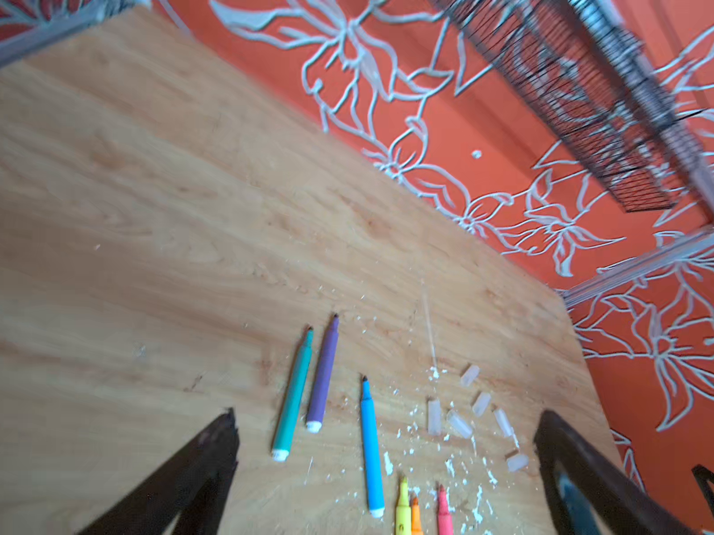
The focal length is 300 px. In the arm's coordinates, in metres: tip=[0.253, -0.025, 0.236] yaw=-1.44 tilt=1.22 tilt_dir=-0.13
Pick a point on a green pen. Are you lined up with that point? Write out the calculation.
Green pen: pixel (287, 422)
Spot straight below the gripper: (214, 481)
Gap right in the picture ≈ 0.048 m
Gap up in the picture ≈ 0.043 m
Picture right, in the arm's axes = (cos(yaw), sin(yaw)) = (cos(-1.44), sin(-1.44)) = (0.130, -0.991)
Picture up, in the arm's axes = (-sin(yaw), cos(yaw)) = (0.991, 0.130)
Move = gap right × picture right + gap up × picture up = 0.048 × (0.130, -0.991) + 0.043 × (0.991, 0.130) = (0.049, -0.042) m
New position = tip + move = (0.253, -0.025) + (0.049, -0.042) = (0.302, -0.067) m
Distance to move = √(0.049² + (-0.042)²) = 0.065 m
Lined up (within 0.02 m)? 0.065 ≥ 0.02, so no
